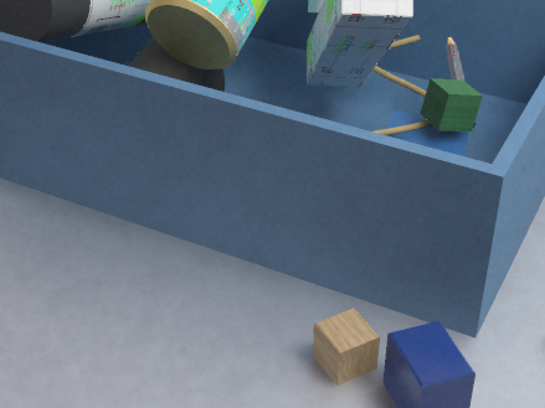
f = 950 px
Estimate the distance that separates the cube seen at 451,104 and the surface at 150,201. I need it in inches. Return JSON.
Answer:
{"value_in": 8.4}
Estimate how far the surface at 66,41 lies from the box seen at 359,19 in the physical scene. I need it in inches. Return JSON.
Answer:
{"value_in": 11.8}
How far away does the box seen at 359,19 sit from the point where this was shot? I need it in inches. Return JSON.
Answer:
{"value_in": 22.5}
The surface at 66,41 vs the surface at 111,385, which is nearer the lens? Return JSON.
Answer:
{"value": "surface at 111,385"}
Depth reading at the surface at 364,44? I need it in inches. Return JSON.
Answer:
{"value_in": 24.7}
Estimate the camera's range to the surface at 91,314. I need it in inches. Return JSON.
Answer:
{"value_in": 23.5}
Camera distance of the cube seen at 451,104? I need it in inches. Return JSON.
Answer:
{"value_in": 24.9}
